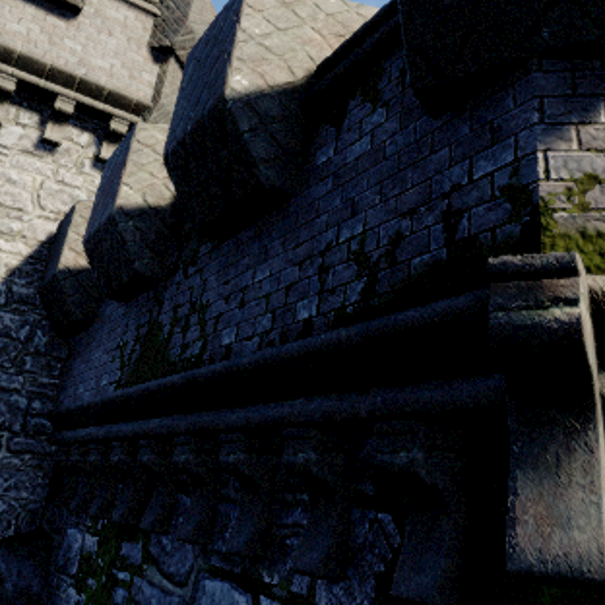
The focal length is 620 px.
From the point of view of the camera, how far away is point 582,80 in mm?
2758

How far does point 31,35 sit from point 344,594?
1098 cm

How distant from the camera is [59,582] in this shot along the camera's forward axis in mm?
9426

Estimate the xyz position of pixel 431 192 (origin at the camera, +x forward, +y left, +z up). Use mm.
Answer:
(3318, -716, 620)

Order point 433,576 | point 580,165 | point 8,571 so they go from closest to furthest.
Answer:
point 580,165 → point 433,576 → point 8,571

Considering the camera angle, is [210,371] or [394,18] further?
[210,371]

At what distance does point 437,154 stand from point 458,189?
334mm

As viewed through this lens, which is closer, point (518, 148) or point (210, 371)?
point (518, 148)

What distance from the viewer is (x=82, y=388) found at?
9.27 meters

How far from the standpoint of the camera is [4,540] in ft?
33.1

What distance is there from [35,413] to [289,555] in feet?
24.0

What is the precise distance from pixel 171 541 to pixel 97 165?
7.74 meters

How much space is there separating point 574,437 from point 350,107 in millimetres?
2876

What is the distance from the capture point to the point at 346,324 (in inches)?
148

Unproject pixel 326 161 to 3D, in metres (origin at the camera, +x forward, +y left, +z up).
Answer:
(4.49, -0.19, 1.07)

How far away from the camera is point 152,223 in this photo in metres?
7.36

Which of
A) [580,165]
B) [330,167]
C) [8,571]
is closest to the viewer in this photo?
[580,165]

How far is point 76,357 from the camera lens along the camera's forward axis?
33.6ft

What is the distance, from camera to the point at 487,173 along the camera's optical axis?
296 centimetres

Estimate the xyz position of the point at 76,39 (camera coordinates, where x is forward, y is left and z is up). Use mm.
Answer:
(11499, 4252, 5040)

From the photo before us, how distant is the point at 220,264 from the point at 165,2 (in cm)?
918

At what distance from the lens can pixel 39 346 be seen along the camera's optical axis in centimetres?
1083
